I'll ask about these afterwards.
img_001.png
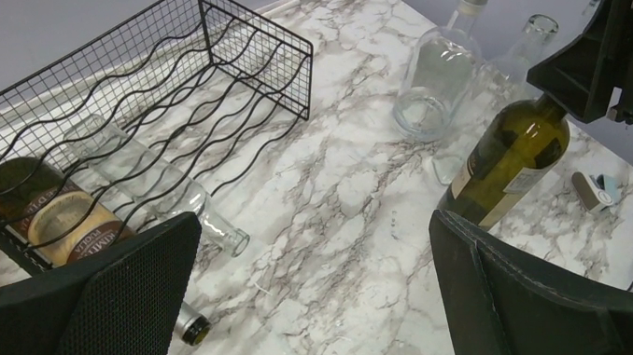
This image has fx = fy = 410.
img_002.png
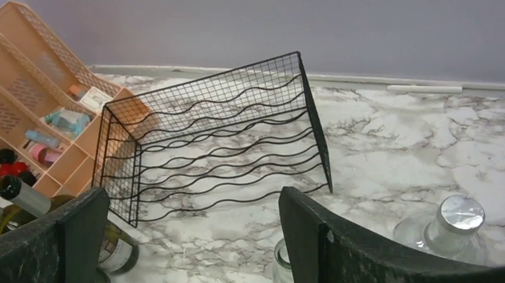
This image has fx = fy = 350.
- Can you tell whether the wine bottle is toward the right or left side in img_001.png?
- Left
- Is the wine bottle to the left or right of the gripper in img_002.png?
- Left
